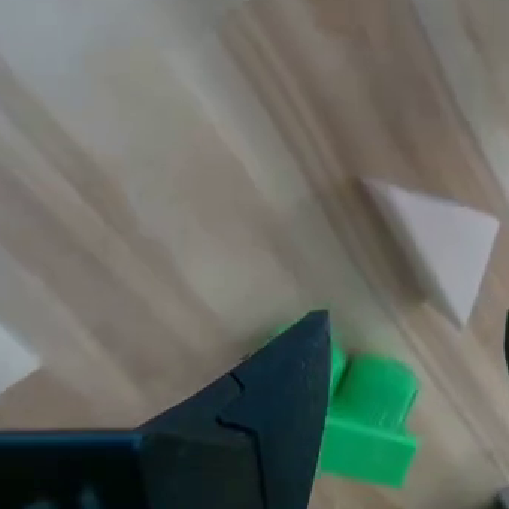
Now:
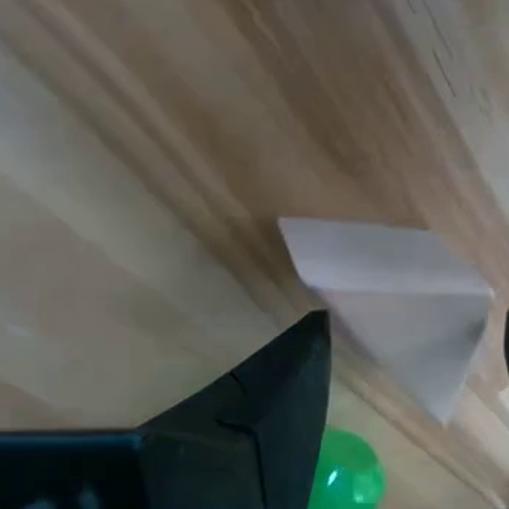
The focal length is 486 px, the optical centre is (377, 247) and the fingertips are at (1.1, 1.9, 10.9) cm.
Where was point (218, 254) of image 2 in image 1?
[321, 199]
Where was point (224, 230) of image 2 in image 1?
[328, 185]
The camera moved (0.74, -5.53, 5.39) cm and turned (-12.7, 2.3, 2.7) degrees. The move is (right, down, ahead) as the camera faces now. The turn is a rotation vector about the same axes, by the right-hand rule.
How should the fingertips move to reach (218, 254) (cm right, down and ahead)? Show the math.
Match in image 1: (321, 199)
Lens distortion: small
With the camera's turn undone = (321, 199) rotated by (12.7, -2.3, -2.7) degrees = (293, 89)
Shift in y = 89 − 254 = -165 px
Pixels from centre = 89 − 247 = -158 px
Depth = (focal length × move down − pixels from centre × move ahead) / shift = (486 × (-5.53) − (-158) × 5.39) / (-165) = (-2687.58 − (-851.62)) / (-165) = -1835.96 / (-165) = 11.1 cm
Right of the camera = (x − centre x) × depth / focal length = (218 − 377) × 11.1 / 486 = -3.6 cm
Down from the camera = (y − centre y) × depth / focal length = (254 − 247) × 11.1 / 486 = 0.2 cm
Offset = (right, down, depth) − fingertips = (-3.6, 0.2, 11.1) − (1.1, 1.9, 10.9) = (-4.7, -1.7, 0.2) cm
Between the fingers? maybe
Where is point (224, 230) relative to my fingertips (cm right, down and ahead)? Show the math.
Match in image 1: (328, 185)
Lens distortion: small
With the camera's turn undone = (328, 185) rotated by (12.7, -2.3, -2.7) degrees = (299, 73)
Shift in y = 73 − 230 = -157 px
Pixels from centre = 73 − 247 = -174 px
Depth = (focal length × move down − pixels from centre × move ahead) / shift = (486 × (-5.53) − (-174) × 5.39) / (-157) = (-2687.58 − (-937.86)) / (-157) = -1749.72 / (-157) = 11.1 cm
Right of the camera = (x − centre x) × depth / focal length = (224 − 377) × 11.1 / 486 = -3.5 cm
Down from the camera = (y − centre y) × depth / focal length = (230 − 247) × 11.1 / 486 = -0.4 cm
Offset = (right, down, depth) − fingertips = (-3.5, -0.4, 11.1) − (1.1, 1.9, 10.9) = (-4.6, -2.3, 0.2) cm
Between the fingers? no
